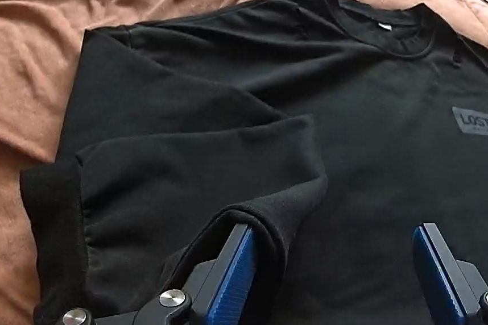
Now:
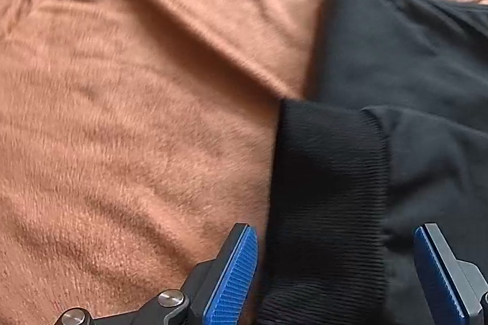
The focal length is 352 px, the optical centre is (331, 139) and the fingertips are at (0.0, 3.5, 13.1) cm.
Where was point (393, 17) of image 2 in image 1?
[129, 56]
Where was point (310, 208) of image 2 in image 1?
[44, 241]
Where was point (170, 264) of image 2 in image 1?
[2, 301]
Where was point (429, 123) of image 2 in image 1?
[127, 144]
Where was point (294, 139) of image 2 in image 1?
[30, 193]
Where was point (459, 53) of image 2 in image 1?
[205, 62]
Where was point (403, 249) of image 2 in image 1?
[114, 245]
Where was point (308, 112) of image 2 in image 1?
[36, 171]
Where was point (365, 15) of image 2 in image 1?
[101, 66]
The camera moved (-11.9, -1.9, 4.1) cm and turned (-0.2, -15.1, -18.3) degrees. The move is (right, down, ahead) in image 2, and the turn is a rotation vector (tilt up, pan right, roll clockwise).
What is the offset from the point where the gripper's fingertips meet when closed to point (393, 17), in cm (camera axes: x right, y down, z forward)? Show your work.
In image 1: (129, 56)
Lens distortion: too large to triangulate
Depth ≈ 25.9 cm
Right of the camera ≈ 4.8 cm
Down from the camera ≈ -9.5 cm
From the fingertips = (right, down, depth) - fingertips = (4.8, -9.5, 25.9) - (0.0, 3.5, 13.1) = (4.8, -13.0, 12.8) cm
Between the fingers? no
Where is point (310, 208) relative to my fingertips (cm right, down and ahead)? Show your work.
In image 1: (44, 241)
Lens distortion: too large to triangulate
Depth ≈ 14.4 cm
Right of the camera = (x - centre x) · depth / focal length = (310 - 331) · 14.4 / 352 = -0.9 cm
Down from the camera = (y - centre y) · depth / focal length = (208 - 139) · 14.4 / 352 = 2.8 cm
From the fingertips = (right, down, depth) - fingertips = (-0.9, 2.8, 14.4) - (0.0, 3.5, 13.1) = (-0.9, -0.7, 1.3) cm
Between the fingers? maybe
